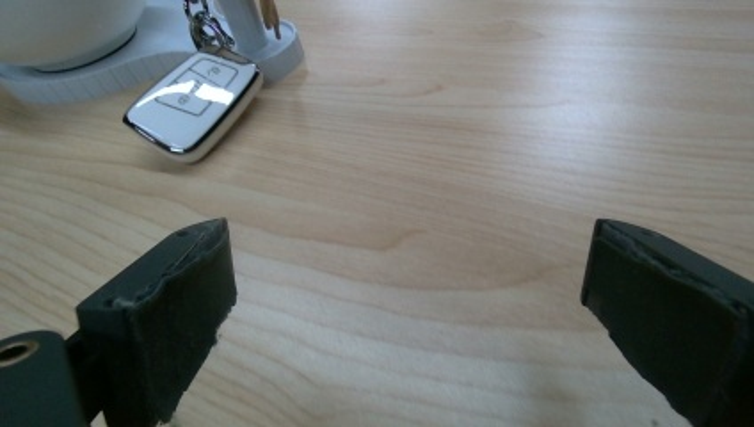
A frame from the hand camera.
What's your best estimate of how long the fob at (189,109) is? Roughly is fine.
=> 63 mm
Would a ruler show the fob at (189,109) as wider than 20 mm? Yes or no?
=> yes
